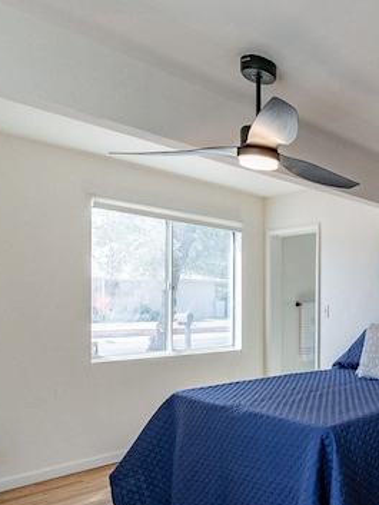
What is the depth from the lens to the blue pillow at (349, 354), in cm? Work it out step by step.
Edge pixels: (366, 330), (331, 366)
True span across the view ≈ 40.1 cm
Apparent span = √((366 - 331)² + (366 - 330)²) = 50 px
Focal length ≈ 480 px
Depth = focal length · true span / apparent span = 480 · 40.1 / 50 = 385.0 cm
